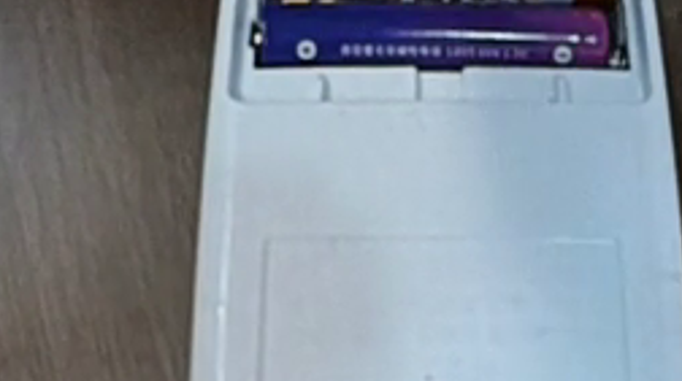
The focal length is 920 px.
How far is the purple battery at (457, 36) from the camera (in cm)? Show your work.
Real span: about 4.0 cm
Endpoints: (258, 34), (610, 39)
Span in pixels = sqrt((610 - 258)^2 + (39 - 34)^2) = 352 px
Depth = focal length * real span / span in pixels = 920 * 4.0 / 352 = 10.5 cm
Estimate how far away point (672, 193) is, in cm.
9.5
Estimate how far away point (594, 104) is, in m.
0.10
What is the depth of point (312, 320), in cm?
9.1
